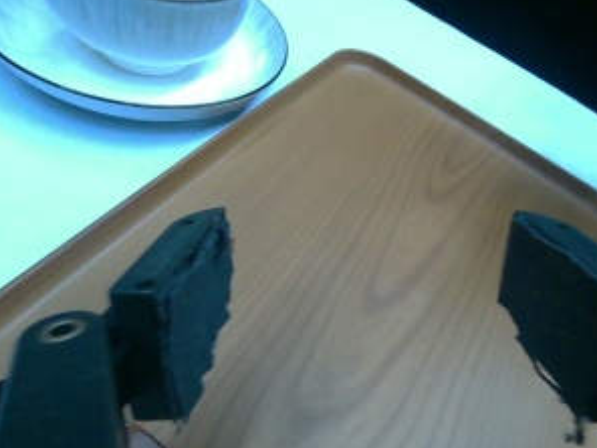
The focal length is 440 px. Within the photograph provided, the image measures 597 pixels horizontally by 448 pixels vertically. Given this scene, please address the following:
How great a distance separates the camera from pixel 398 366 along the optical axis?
7.98 inches

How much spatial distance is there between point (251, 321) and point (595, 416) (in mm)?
145

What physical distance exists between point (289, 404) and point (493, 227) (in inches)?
7.26

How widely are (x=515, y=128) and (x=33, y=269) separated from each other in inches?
14.70

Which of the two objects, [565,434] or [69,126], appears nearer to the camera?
[565,434]

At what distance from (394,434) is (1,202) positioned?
0.202 m

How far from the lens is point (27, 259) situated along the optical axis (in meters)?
0.192

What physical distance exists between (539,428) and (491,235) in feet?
0.394

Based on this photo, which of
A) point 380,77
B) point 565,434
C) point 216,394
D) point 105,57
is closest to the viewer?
point 216,394

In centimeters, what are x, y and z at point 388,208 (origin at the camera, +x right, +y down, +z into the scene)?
(5.6, -0.9, 26.7)

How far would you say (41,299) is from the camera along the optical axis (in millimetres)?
180

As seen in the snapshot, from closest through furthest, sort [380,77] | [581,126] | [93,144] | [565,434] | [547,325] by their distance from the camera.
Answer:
1. [547,325]
2. [565,434]
3. [93,144]
4. [380,77]
5. [581,126]

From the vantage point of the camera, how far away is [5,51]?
9.44 inches

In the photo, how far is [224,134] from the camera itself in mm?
252

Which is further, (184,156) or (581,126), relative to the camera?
(581,126)

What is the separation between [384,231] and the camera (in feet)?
0.837

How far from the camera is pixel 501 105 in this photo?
396mm

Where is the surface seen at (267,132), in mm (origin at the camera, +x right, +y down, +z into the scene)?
(-19, -58, 281)

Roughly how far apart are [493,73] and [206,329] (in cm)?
44.6

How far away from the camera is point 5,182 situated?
212 millimetres

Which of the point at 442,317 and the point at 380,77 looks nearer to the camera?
the point at 442,317

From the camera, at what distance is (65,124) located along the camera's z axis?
0.244 metres

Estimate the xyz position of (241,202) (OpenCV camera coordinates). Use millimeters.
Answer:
(-31, -11, 239)
